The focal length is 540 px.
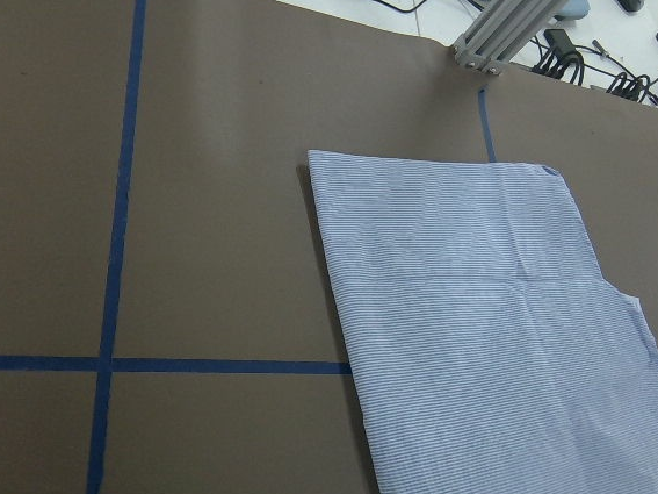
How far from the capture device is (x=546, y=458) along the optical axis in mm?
489

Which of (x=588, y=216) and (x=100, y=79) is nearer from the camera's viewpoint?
(x=100, y=79)

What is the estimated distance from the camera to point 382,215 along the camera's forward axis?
0.529 meters

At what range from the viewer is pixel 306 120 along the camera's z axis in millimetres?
544

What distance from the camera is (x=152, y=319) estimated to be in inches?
16.04

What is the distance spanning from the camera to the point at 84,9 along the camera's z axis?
492 mm

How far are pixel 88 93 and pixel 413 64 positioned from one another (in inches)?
14.31

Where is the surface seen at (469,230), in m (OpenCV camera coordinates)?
(0.146, -0.017, 0.565)

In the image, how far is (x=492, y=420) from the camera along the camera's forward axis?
484mm

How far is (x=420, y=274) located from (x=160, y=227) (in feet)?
0.794

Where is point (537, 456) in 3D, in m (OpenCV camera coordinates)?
(0.188, 0.189, 0.486)

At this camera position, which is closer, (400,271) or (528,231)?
(400,271)

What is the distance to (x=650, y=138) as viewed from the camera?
2.557ft

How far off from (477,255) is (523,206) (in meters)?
0.103

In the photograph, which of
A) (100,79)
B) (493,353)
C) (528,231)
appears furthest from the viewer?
(528,231)

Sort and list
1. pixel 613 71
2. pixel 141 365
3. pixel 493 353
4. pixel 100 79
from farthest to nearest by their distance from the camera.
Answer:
pixel 613 71 > pixel 493 353 > pixel 100 79 > pixel 141 365

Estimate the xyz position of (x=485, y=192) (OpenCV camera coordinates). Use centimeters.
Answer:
(17.2, -6.0, 59.6)

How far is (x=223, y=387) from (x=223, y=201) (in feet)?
0.524

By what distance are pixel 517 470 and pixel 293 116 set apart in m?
0.388

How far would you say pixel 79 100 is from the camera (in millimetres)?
455

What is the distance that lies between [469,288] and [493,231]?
0.082 metres

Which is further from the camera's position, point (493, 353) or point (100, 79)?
point (493, 353)

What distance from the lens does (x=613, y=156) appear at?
2.384 feet
